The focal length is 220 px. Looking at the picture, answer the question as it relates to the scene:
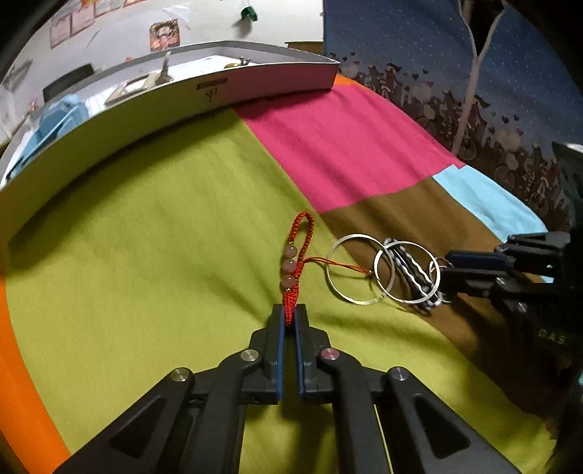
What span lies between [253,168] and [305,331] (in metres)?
0.104

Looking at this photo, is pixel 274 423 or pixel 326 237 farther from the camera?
pixel 326 237

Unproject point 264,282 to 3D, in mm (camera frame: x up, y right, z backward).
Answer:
(-15, -13, -121)

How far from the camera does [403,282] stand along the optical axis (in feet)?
0.408

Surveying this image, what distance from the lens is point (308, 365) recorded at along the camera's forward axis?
72 millimetres

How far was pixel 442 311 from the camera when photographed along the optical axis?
0.114 meters

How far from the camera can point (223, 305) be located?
0.367ft

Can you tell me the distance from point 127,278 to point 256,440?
10.6 cm

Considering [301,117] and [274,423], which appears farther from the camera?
[301,117]

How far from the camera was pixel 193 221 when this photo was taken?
0.120 meters

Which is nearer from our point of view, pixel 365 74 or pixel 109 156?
pixel 109 156

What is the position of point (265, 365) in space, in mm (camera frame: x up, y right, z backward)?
(-40, -8, -73)

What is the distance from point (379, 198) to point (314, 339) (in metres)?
0.109

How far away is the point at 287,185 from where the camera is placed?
5.45 inches

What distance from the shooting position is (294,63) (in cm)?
14.1

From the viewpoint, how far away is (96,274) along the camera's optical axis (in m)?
0.093

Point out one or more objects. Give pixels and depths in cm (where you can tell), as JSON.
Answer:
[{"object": "red braided cord bracelet", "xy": [289, 266]}, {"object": "patchwork blanket", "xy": [146, 255], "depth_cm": 10.7}, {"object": "big silver bangles", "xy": [392, 268]}]

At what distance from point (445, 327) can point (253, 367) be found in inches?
4.54
